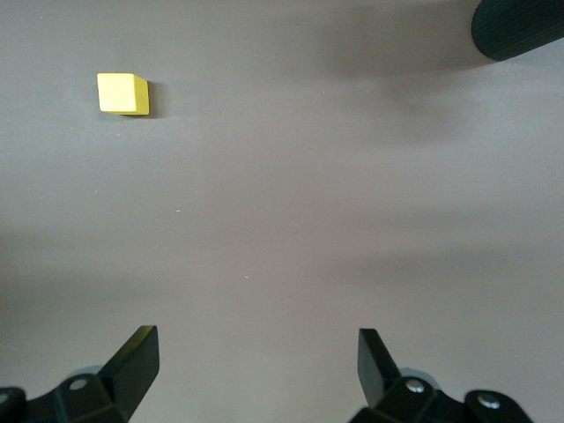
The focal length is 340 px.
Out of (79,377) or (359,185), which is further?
(359,185)

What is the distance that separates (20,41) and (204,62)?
10.46 inches

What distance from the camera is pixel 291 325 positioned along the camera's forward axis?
576 mm

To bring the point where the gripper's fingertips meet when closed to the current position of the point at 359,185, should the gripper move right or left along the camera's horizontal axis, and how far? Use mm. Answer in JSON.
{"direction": "right", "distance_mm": 128}

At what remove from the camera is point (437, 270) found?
0.56 m

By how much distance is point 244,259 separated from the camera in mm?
553

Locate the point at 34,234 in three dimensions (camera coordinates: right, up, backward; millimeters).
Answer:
(-402, -35, -544)

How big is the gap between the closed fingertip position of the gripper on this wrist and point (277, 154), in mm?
387

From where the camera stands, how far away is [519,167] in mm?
527

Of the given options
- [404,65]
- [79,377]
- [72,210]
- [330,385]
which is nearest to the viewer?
[79,377]

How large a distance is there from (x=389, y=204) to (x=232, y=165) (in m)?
0.25

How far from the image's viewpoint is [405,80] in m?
0.50

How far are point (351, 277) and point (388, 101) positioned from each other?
280 millimetres

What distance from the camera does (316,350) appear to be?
0.58m

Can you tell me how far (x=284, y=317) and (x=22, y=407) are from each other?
49.3cm

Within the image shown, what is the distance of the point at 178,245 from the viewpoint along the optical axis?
0.55 metres

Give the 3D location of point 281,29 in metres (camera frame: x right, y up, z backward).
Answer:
(-0.004, 0.264, -0.487)

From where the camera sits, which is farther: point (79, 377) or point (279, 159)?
point (279, 159)

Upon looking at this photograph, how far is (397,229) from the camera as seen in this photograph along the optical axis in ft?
1.79

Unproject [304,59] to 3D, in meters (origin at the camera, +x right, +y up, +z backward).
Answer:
(0.029, 0.224, -0.495)

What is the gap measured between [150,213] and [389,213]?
1.243 feet

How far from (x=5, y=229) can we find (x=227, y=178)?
1.210 feet

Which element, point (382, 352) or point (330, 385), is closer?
point (382, 352)

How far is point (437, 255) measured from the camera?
55.3 centimetres

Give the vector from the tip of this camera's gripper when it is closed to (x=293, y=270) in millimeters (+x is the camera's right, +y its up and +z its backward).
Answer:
(26, -35, -393)

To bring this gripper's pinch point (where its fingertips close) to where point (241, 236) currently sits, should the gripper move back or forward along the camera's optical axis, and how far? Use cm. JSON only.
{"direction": "forward", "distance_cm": 38.2}

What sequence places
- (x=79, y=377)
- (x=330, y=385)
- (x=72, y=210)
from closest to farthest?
(x=79, y=377) → (x=72, y=210) → (x=330, y=385)
